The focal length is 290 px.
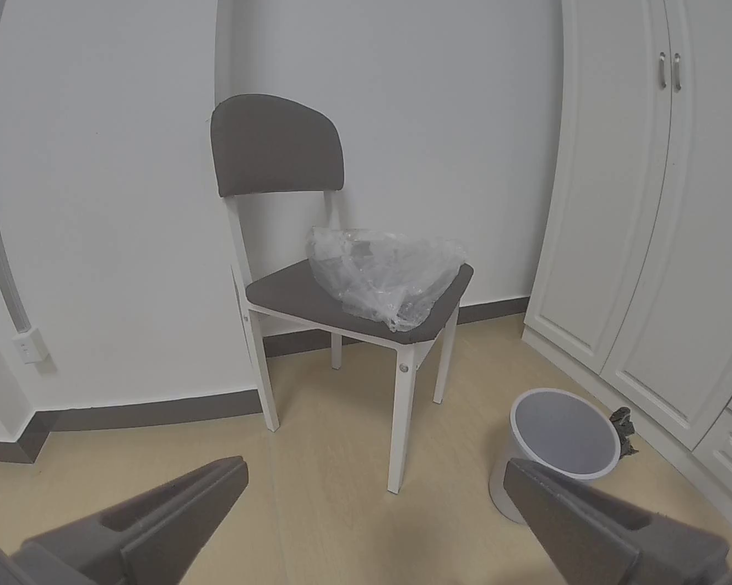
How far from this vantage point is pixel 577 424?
48.4 centimetres

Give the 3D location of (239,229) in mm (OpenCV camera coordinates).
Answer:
(-242, -123, 518)

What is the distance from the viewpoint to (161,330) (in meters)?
0.606

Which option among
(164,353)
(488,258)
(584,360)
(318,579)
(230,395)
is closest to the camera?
(318,579)

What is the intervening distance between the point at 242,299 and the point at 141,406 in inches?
20.10

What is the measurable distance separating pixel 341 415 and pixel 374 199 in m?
0.698

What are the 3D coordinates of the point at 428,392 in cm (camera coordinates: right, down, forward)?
(20.1, 32.1, 86.6)

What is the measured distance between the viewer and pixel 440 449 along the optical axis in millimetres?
655

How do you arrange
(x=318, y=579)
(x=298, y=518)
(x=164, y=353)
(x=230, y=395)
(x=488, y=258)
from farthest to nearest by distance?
(x=488, y=258) > (x=230, y=395) > (x=164, y=353) > (x=298, y=518) > (x=318, y=579)

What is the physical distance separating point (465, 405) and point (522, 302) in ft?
2.606

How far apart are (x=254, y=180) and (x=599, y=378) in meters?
1.160

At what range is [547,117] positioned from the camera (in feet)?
3.252

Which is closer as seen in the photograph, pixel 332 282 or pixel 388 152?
pixel 332 282

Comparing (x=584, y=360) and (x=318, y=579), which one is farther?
(x=584, y=360)

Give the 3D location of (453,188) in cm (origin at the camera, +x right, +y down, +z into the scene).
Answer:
(32.0, -39.2, 101.0)

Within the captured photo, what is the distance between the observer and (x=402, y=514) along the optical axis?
1.625 ft

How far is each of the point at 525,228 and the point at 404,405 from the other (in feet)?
3.614

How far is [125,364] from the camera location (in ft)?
1.962

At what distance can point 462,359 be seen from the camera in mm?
1032

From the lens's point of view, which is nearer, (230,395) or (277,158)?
(277,158)

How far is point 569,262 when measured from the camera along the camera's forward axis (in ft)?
2.869

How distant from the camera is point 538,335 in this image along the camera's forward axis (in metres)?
1.058

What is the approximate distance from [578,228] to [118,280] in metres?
1.340
